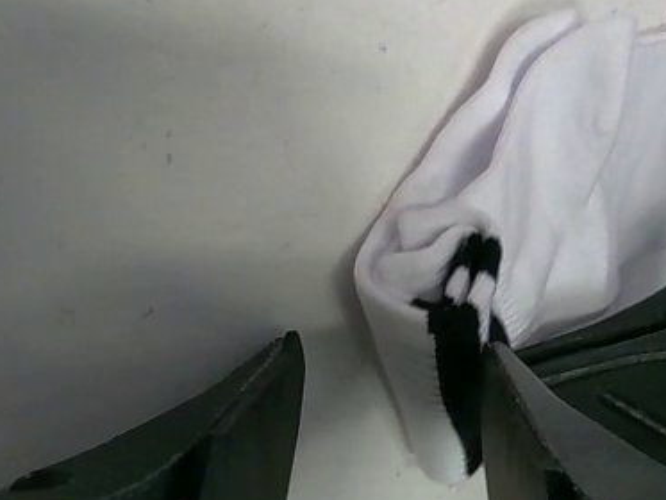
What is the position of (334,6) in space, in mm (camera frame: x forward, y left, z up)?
(140, -1, 48)

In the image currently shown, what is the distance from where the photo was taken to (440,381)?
151mm

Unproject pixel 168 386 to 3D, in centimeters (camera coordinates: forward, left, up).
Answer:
(13.7, 3.1, -2.6)

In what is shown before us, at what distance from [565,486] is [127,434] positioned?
5.7 centimetres

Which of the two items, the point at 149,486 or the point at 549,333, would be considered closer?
the point at 149,486

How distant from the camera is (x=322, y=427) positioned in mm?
168

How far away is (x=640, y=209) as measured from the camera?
0.252m

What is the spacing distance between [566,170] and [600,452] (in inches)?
4.60

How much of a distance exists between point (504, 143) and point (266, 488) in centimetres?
9.6

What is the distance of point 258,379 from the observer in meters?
0.118

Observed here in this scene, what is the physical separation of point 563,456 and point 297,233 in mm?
80

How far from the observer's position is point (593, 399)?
185 millimetres

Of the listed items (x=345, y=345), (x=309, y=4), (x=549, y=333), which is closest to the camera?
(x=309, y=4)

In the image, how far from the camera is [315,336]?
6.24 inches

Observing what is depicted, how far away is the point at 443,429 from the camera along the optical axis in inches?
6.51

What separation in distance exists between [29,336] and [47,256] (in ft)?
0.044

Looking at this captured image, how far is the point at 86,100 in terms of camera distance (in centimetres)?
11.4

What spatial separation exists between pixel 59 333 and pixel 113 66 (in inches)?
1.74

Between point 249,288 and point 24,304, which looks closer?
point 24,304

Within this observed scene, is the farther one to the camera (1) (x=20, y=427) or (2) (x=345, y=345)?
(2) (x=345, y=345)

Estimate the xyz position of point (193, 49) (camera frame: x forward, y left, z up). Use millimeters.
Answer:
(123, 23, 34)

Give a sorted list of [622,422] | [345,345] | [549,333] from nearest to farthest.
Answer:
[345,345] < [622,422] < [549,333]

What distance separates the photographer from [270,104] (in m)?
0.136
